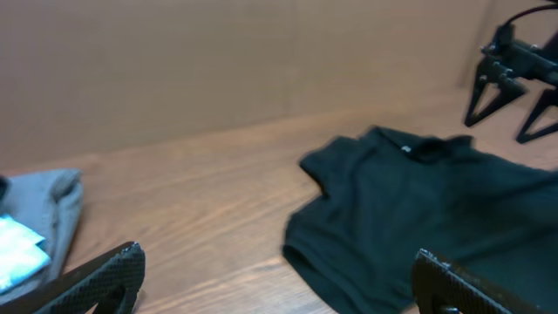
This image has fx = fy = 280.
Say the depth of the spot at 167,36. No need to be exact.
Roughly 502 millimetres from the viewpoint.

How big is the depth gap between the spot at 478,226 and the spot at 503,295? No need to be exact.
About 362 millimetres further away.

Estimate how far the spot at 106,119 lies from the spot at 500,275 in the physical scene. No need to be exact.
Close to 673 millimetres.

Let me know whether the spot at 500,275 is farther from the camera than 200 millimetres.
yep

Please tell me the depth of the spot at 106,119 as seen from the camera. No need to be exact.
535 millimetres or so.

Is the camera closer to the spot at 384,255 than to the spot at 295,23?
yep

